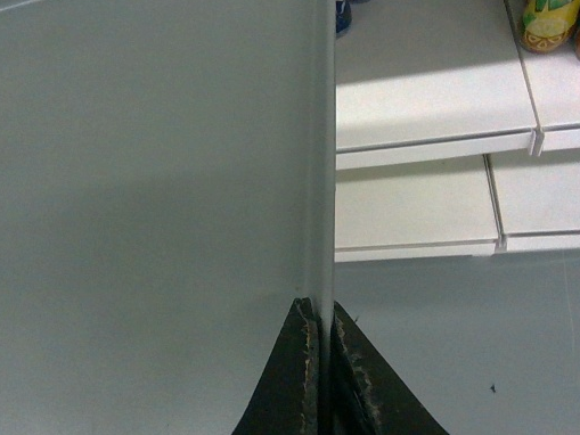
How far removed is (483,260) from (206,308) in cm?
87.5

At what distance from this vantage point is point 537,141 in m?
0.585

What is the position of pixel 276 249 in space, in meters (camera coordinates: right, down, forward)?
(-0.003, 0.008, 0.114)

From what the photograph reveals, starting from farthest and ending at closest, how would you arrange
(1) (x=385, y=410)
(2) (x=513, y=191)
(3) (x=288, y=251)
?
(2) (x=513, y=191)
(3) (x=288, y=251)
(1) (x=385, y=410)

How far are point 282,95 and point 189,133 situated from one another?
0.030m

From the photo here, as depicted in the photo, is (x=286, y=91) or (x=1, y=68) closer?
(x=286, y=91)

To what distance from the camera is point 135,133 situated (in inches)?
5.63

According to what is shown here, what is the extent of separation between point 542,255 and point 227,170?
0.897 m

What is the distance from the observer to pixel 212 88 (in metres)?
0.143

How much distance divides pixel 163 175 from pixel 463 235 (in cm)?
74.7

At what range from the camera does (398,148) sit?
0.601 m

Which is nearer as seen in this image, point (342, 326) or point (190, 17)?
point (342, 326)

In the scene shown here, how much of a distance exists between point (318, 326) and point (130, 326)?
52 mm

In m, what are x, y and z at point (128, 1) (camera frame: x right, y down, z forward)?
(-0.062, -0.084, 0.172)

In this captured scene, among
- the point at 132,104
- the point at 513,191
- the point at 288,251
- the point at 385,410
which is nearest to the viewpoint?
the point at 385,410

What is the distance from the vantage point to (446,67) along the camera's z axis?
0.636m

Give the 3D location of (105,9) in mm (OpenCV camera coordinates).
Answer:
(-72, -82, 174)

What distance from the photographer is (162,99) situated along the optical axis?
0.480 ft

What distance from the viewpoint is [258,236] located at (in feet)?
0.384

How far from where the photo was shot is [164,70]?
0.152 metres

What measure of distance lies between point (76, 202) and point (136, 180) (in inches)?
0.81

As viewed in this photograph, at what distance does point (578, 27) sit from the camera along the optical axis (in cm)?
58.7

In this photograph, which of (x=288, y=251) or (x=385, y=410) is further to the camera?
(x=288, y=251)
